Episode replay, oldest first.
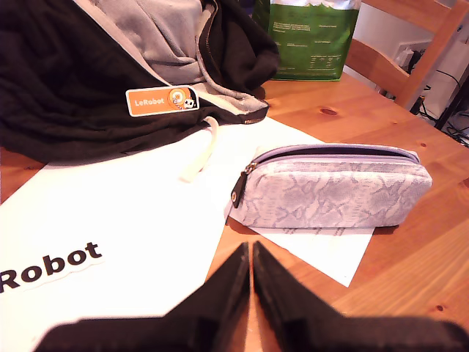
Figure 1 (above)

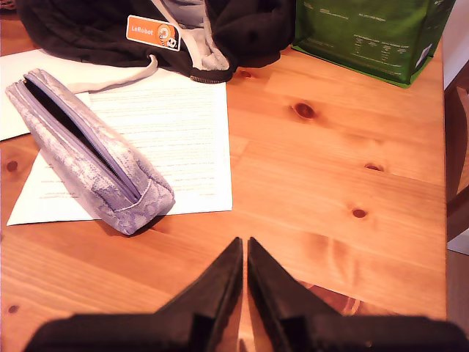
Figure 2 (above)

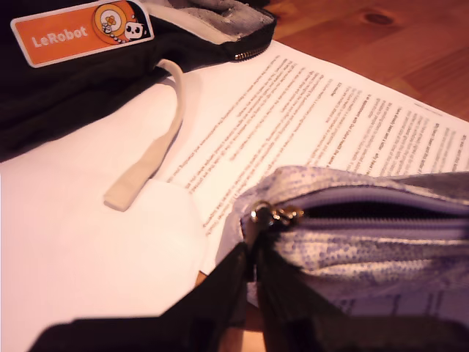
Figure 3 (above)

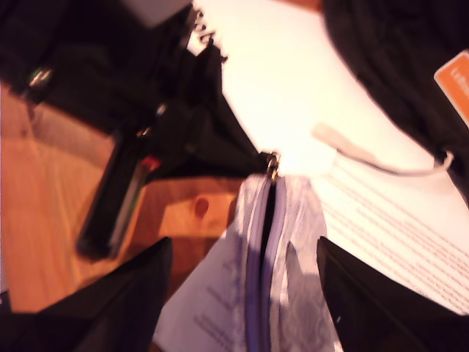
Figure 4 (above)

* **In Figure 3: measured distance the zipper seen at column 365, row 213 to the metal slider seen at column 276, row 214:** 3.1 cm.
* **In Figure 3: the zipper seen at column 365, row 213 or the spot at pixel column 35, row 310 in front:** The zipper seen at column 365, row 213.
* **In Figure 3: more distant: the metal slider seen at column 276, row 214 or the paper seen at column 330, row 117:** The paper.
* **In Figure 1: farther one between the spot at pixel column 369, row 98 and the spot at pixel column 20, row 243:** The spot at pixel column 369, row 98.
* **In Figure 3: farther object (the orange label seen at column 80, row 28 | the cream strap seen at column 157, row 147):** The orange label.
